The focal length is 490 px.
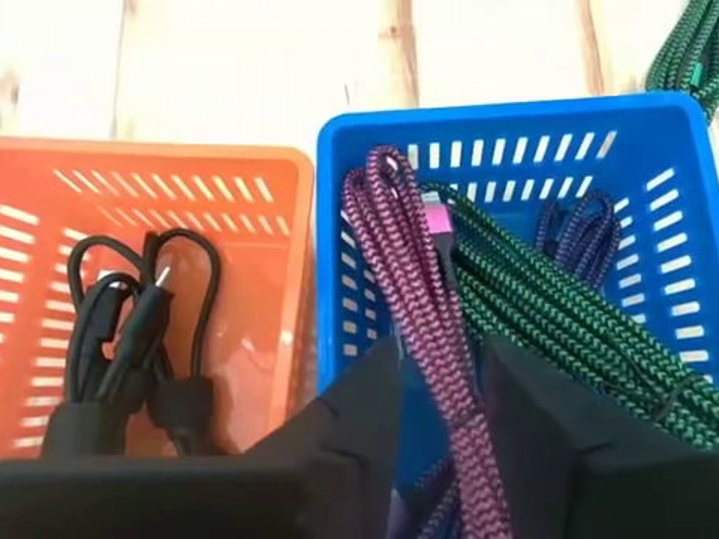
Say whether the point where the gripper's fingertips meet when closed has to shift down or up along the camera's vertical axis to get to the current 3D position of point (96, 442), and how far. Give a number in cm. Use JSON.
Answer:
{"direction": "down", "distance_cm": 3.3}

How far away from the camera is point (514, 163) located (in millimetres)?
162

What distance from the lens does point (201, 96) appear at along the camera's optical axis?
22.4cm

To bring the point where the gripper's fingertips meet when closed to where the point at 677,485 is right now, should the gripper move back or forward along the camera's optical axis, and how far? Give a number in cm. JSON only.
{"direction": "back", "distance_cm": 6.5}

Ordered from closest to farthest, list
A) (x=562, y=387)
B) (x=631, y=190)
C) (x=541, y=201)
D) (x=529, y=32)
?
(x=562, y=387), (x=631, y=190), (x=541, y=201), (x=529, y=32)

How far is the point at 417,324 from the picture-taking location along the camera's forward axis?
5.20 inches

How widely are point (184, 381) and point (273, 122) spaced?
4.50 inches

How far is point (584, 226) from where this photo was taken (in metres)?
0.168

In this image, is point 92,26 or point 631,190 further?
point 92,26

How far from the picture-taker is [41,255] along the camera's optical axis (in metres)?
0.183

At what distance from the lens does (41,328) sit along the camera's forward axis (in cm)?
18.4

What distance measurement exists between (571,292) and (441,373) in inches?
1.82

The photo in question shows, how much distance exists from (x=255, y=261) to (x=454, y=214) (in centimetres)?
8.4

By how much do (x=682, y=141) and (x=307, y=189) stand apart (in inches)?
4.37

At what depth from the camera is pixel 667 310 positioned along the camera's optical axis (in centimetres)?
14.4

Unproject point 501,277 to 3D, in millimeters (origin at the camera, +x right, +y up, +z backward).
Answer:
(43, -3, -144)

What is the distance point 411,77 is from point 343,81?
3.0 cm

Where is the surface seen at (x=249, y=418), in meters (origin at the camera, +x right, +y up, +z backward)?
(-0.041, -0.056, -0.185)

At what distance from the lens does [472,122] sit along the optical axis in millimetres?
144

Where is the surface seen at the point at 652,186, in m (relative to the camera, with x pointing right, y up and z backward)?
(0.095, 0.027, -0.150)

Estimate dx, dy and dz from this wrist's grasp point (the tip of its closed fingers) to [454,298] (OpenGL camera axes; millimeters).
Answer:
(8, 11, -29)

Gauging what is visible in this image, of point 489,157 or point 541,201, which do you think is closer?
point 489,157

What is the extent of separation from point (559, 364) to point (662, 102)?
0.269 feet

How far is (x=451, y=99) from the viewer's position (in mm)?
208

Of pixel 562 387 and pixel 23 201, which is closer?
pixel 562 387

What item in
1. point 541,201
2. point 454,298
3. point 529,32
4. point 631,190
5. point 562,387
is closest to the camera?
point 562,387

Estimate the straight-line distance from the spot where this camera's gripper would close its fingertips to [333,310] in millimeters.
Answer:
38
